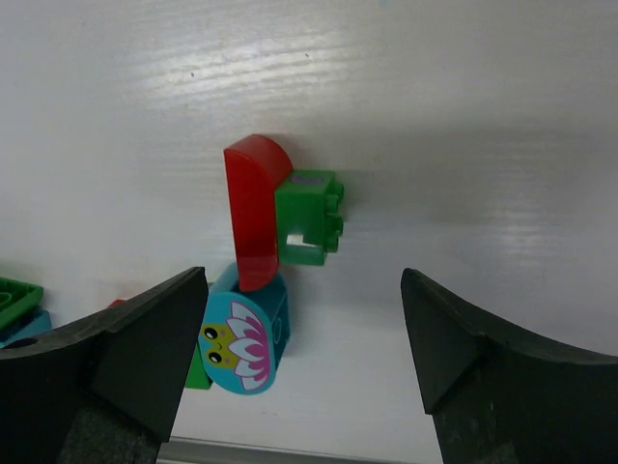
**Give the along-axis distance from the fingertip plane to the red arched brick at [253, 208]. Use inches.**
That'd be 0.8 inches.

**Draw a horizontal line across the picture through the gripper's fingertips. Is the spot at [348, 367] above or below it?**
The spot at [348, 367] appears below the gripper's fingertips in the picture.

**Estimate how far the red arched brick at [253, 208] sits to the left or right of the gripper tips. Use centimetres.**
1.9 centimetres left or so.

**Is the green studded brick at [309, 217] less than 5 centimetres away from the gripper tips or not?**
yes

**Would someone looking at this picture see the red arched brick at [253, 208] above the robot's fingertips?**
Yes.

